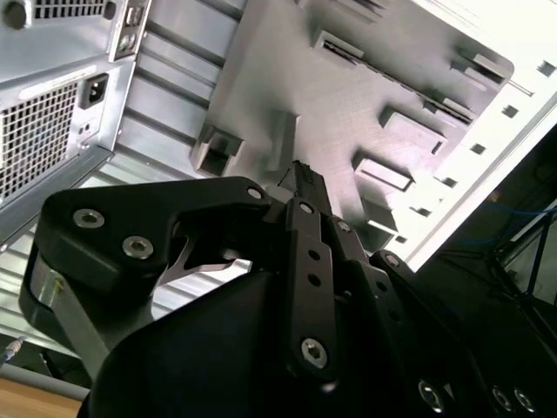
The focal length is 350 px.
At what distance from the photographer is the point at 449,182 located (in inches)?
13.42

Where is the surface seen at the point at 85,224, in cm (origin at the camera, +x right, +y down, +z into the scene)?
(-4.2, 0.4, 7.5)

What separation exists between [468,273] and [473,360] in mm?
1235

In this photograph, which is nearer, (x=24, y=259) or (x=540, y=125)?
(x=540, y=125)

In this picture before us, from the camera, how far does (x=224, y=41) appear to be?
283 millimetres

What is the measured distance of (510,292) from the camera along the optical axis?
46.11 inches

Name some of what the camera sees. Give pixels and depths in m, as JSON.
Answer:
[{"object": "plate", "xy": [287, 78], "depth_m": 0.290}]

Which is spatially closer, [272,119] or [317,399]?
[317,399]

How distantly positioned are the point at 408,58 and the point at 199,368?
28.8 centimetres

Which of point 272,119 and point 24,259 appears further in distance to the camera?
point 24,259

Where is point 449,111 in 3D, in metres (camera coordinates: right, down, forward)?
(0.138, -0.076, 0.275)

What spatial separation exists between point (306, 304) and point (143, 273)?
0.119ft

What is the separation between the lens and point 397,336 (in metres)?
0.079

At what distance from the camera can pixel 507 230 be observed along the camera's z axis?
4.159 ft

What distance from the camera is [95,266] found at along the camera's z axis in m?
0.071

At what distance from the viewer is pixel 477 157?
32.5cm

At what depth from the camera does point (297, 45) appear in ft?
0.906

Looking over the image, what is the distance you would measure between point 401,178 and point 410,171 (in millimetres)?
14
